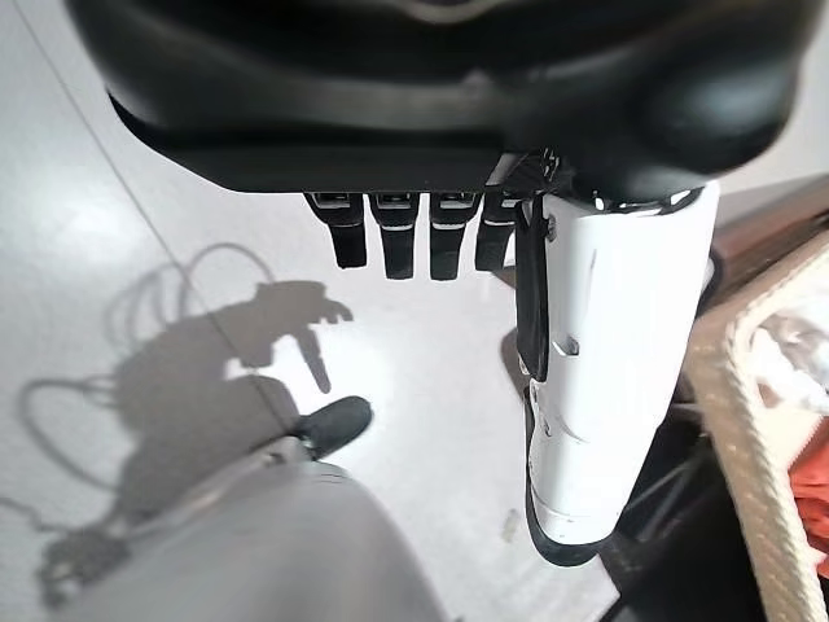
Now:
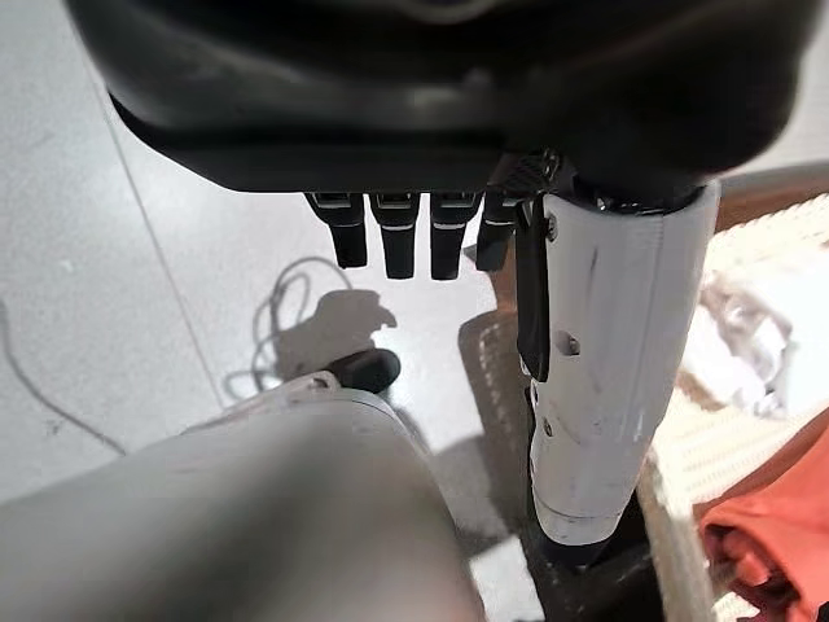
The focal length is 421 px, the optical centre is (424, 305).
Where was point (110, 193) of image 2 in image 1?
[192, 263]
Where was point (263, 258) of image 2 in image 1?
[347, 299]
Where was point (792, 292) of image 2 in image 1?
out of view
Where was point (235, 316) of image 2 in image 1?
[333, 359]
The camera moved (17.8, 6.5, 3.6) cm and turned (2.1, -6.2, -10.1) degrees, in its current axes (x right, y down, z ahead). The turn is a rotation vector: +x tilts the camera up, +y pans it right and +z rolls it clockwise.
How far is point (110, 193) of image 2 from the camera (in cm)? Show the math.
Same point in image 1: (192, 263)
Lens distortion: small
Corrected for the turn = (192, 263) rotated by (-2.1, 6.2, 10.1) degrees = (258, 246)
Disparity in x = 258 - 110 = 148 px
Pixels from centre = 258 - 424 = -166 px
Depth = (focal length * move right - pixels from centre * move ahead) / disparity = (421 * 17.8 - (-166) * 3.6) / 148 = (7493.8 - (-597.6)) / 148 = 8091.4 / 148 = 54.7 cm
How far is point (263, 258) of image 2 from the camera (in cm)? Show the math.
Same point in image 1: (347, 299)
Lens distortion: small
Corrected for the turn = (347, 299) rotated by (-2.1, 6.2, 10.1) degrees = (394, 305)
Disparity in x = 394 - 263 = 131 px
Pixels from centre = 394 - 424 = -30 px
Depth = (focal length * move right - pixels from centre * move ahead) / disparity = (421 * 17.8 - (-30) * 3.6) / 131 = (7493.8 - (-108)) / 131 = 7601.8 / 131 = 58.0 cm
